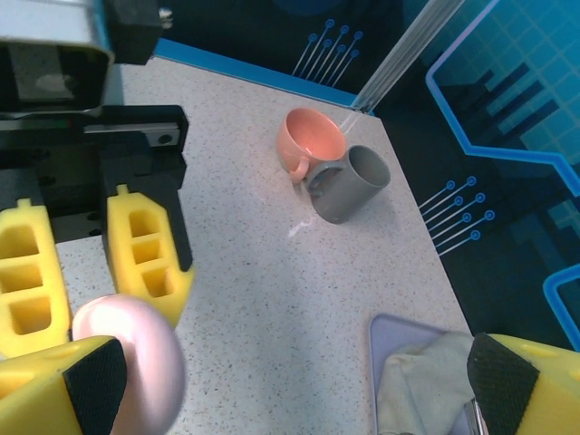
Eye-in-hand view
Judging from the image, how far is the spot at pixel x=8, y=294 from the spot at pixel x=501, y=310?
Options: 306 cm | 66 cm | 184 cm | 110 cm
66 cm
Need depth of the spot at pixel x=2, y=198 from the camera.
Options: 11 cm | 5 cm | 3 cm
11 cm
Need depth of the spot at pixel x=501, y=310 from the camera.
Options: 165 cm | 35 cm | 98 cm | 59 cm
59 cm
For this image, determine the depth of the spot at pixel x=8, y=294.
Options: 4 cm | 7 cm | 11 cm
11 cm
